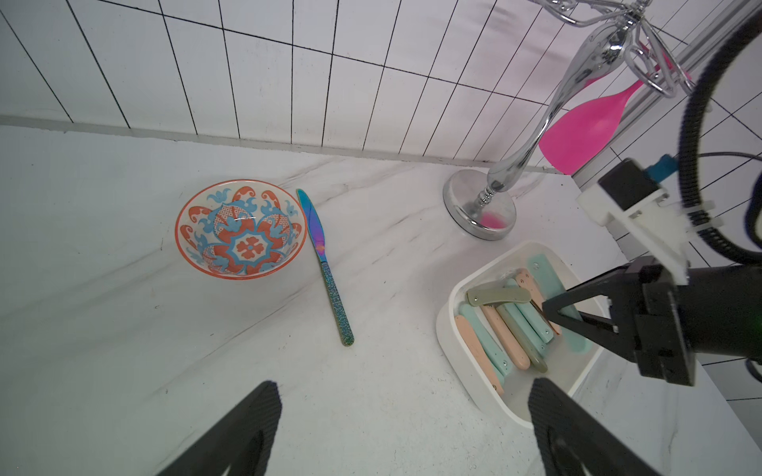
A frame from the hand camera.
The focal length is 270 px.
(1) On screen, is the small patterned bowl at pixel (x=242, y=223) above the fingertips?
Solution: yep
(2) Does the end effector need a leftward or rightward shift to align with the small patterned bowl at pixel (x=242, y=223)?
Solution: left
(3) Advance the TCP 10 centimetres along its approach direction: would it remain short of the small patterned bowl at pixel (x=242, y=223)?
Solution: yep
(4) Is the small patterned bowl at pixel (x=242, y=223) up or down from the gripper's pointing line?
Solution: down
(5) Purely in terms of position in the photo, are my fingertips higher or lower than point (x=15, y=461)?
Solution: higher
